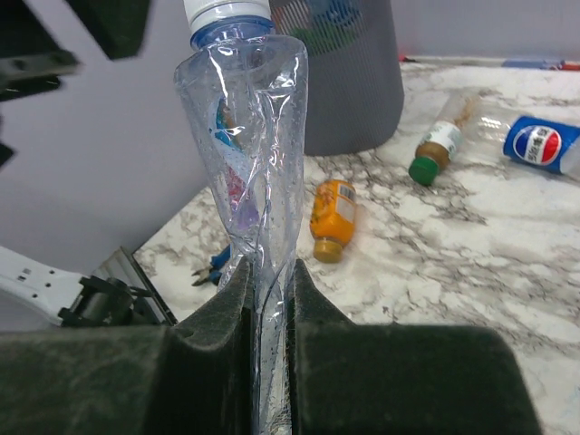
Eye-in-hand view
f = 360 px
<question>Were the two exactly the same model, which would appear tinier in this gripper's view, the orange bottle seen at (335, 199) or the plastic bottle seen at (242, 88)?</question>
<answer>the orange bottle</answer>
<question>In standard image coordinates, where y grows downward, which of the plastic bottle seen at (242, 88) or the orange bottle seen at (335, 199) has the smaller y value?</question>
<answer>the plastic bottle</answer>
